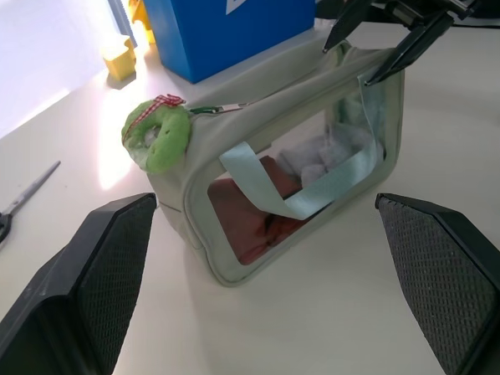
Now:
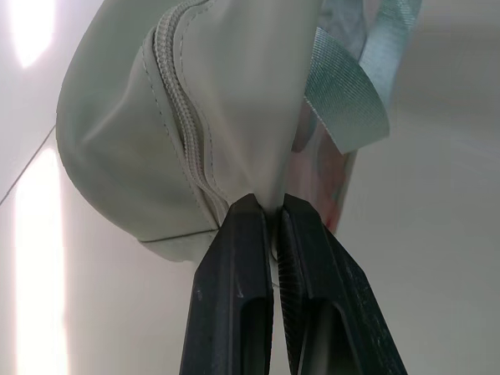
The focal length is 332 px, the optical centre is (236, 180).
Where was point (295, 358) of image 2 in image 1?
on the gripper
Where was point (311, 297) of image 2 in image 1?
on the gripper
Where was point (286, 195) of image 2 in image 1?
on the gripper
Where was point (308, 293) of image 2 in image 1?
on the gripper
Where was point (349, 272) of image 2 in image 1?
on the gripper
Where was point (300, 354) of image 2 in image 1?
on the gripper
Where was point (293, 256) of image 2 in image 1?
on the gripper
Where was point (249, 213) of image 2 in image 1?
on the gripper
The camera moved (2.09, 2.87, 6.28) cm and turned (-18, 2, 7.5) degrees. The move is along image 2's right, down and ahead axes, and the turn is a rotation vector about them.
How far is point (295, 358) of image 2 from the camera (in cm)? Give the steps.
In image 1: it moves with the camera, so can't triangulate
Depth by eye ≈ 6.9 cm
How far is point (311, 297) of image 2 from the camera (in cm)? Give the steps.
In image 1: it moves with the camera, so can't triangulate
Depth by eye ≈ 6.1 cm
